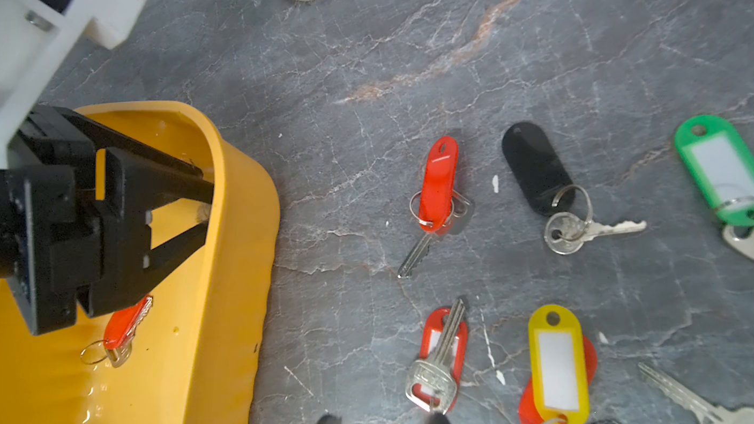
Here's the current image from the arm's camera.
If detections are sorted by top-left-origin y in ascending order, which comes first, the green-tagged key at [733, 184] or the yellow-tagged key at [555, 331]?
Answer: The green-tagged key.
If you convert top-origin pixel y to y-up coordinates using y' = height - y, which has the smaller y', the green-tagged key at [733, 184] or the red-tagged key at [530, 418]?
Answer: The red-tagged key.
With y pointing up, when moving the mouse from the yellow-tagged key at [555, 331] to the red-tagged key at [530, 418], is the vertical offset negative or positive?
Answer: Negative.
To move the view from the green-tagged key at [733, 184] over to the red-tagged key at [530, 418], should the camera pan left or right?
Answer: Left.
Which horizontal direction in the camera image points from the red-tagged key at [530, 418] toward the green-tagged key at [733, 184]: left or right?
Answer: Right.
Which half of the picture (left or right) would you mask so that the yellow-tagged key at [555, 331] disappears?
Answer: Right.
